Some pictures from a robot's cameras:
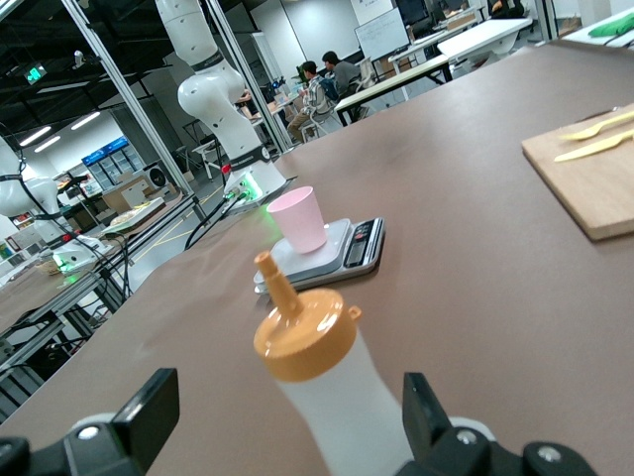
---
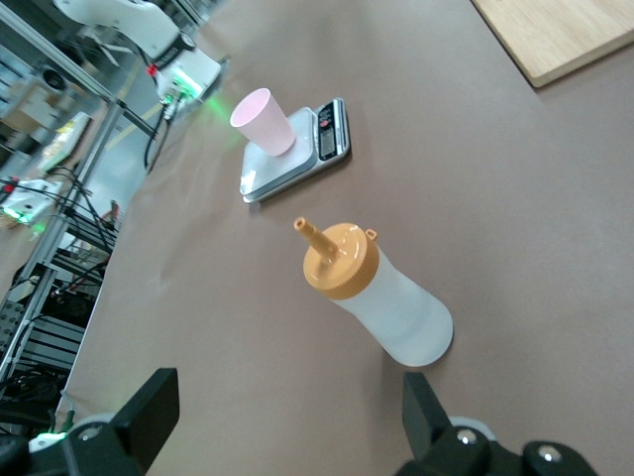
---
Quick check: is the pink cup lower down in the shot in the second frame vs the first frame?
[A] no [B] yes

A

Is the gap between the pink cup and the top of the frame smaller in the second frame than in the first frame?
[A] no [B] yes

B

